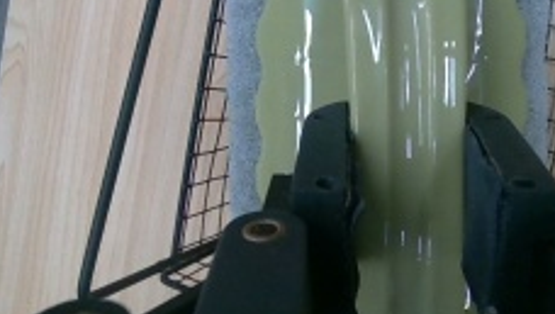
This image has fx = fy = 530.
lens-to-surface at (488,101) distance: 0.102 m
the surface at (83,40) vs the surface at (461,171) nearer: the surface at (461,171)
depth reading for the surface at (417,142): 0.087 m
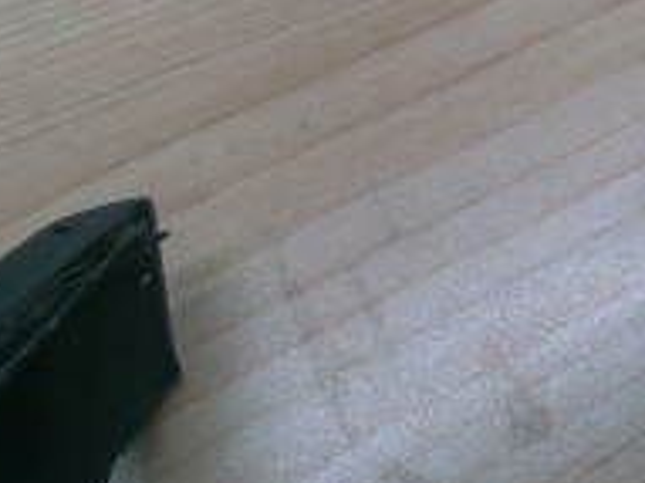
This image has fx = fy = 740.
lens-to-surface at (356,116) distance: 0.113 m
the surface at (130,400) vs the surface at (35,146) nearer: the surface at (130,400)
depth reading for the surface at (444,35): 0.116 m
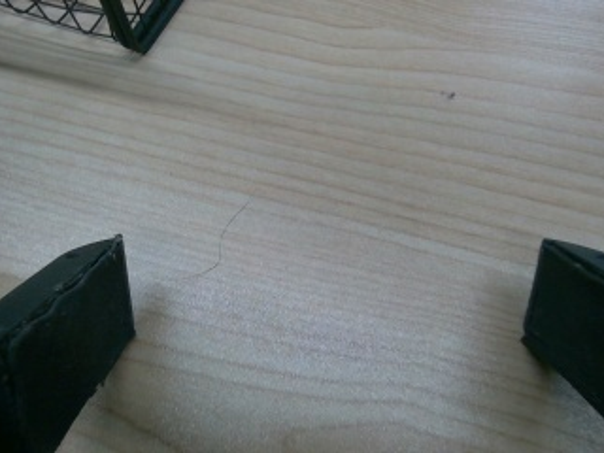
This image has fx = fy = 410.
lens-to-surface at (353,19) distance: 0.143 m
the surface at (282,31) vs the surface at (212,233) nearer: the surface at (212,233)
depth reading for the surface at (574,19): 0.144 m
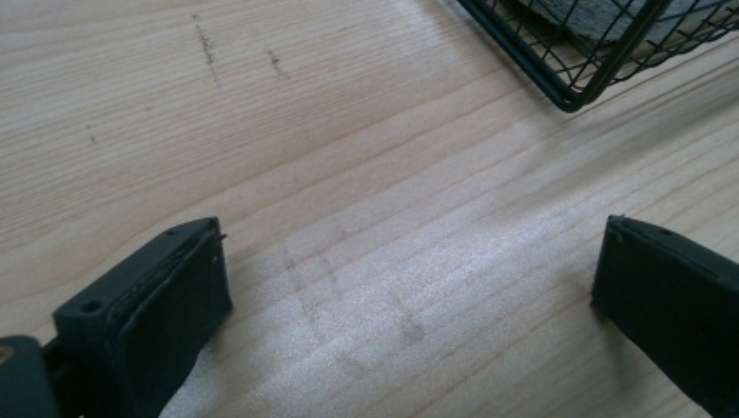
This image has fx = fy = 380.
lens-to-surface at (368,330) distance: 0.093 m
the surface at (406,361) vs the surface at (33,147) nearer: the surface at (406,361)
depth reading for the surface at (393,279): 0.099 m
